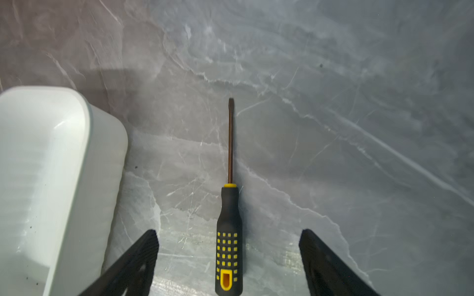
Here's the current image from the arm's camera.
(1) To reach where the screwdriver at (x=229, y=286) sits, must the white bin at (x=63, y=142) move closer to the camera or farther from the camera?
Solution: closer
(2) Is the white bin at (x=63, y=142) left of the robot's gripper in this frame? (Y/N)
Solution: Y
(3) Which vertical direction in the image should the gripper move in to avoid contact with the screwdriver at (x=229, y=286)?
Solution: up
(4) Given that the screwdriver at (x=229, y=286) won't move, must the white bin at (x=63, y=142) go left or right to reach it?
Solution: right
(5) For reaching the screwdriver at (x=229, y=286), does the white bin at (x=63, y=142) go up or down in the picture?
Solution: down
